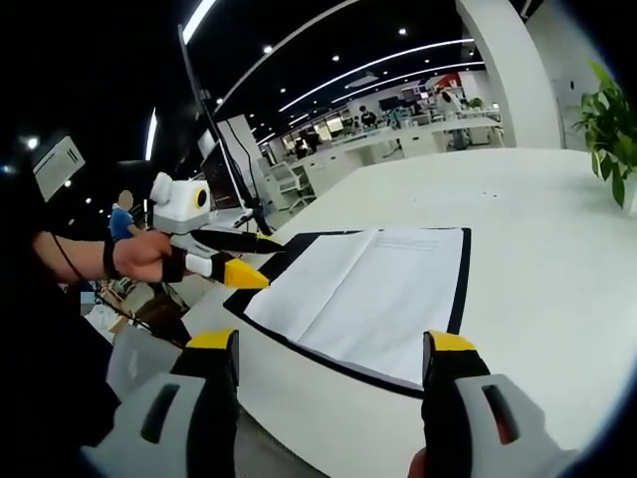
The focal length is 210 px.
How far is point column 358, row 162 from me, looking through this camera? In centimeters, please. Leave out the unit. 282.3
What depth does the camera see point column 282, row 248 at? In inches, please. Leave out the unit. 12.5
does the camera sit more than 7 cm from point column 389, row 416 yes
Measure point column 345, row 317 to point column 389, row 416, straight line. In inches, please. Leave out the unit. 6.1
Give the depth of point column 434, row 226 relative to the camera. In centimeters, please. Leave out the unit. 40.0
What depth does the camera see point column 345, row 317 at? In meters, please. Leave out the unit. 0.286
